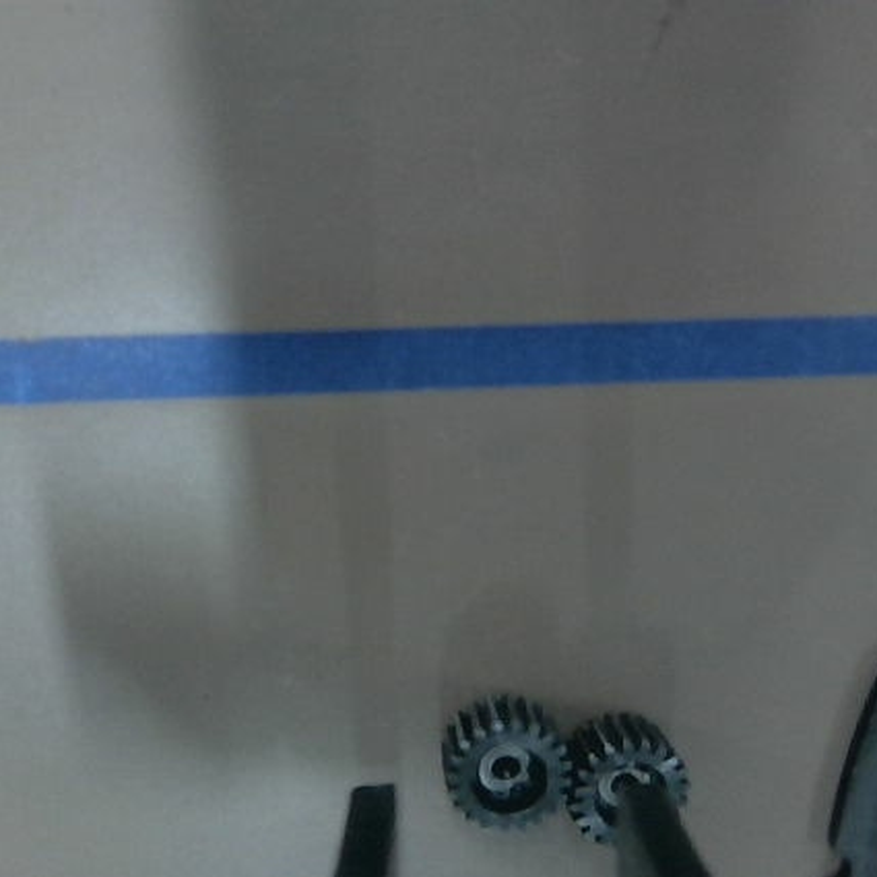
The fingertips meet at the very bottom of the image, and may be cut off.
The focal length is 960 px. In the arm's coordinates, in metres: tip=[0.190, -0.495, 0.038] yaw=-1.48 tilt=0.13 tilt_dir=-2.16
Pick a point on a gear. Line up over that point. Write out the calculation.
Gear: at (502, 752)
Going straight down, the gripper lands at: (486, 778)
Offset right in the picture ≈ 0.003 m
Offset up in the picture ≈ 0.005 m
Picture right, in the arm's axes = (cos(yaw), sin(yaw)) = (cos(-1.48), sin(-1.48)) = (0.091, -0.996)
Picture up, in the arm's axes = (-sin(yaw), cos(yaw)) = (0.996, 0.091)
Move = offset right · picture right + offset up · picture up = 0.003 · (0.091, -0.996) + 0.005 · (0.996, 0.091) = (0.005, -0.003) m
New position = tip + move = (0.190, -0.495) + (0.005, -0.003) = (0.195, -0.498) m
Length of the move = √(0.005² + (-0.003)²) = 0.006 m
Lined up already (within 0.02 m)? 0.006 < 0.02, so yes
